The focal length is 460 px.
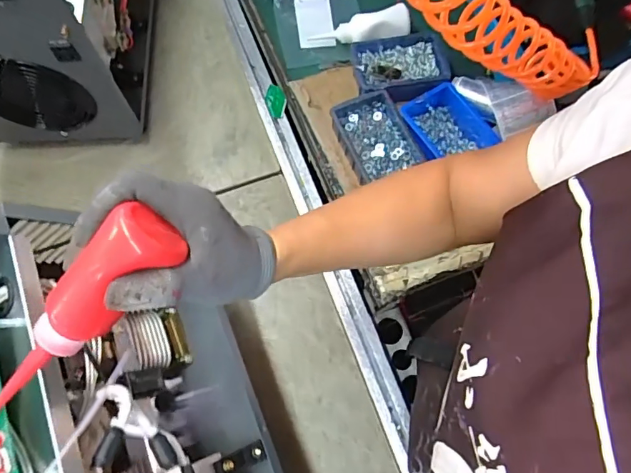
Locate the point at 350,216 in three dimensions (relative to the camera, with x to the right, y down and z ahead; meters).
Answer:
(0.028, -0.016, 0.374)

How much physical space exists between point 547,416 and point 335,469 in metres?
0.433

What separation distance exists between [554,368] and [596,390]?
1.08 inches

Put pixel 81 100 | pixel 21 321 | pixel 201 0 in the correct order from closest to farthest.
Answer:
pixel 21 321, pixel 81 100, pixel 201 0

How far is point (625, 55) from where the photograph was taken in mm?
718

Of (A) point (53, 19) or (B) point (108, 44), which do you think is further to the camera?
(B) point (108, 44)

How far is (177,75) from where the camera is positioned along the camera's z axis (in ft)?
2.605

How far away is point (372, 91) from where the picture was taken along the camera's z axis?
27.47 inches

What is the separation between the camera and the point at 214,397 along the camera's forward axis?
20.11 inches

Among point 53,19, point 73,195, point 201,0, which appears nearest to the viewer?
point 53,19

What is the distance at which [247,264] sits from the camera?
315 millimetres

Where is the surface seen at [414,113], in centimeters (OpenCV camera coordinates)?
(15.5, -19.4, 73.0)

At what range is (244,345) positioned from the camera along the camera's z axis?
64.6 centimetres

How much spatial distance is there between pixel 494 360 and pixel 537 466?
0.061 meters

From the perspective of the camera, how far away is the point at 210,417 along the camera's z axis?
1.691 feet

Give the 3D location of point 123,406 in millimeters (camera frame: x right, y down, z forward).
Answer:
(-149, 131, 358)

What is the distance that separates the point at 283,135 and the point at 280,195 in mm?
110

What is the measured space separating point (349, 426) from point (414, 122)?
459mm

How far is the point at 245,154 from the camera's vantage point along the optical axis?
2.439 feet

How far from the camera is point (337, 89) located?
763 millimetres

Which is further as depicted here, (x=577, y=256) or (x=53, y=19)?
(x=53, y=19)

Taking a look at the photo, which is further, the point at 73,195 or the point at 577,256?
the point at 73,195

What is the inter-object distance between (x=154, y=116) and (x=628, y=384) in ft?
2.420
